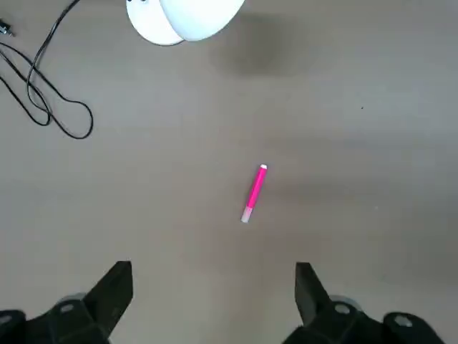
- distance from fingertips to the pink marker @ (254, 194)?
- It measures 44 centimetres.
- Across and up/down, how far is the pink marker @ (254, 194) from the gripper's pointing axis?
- Move 5 centimetres to the right and 4 centimetres down.
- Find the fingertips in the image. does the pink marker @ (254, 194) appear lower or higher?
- The pink marker @ (254, 194) is higher in the image.
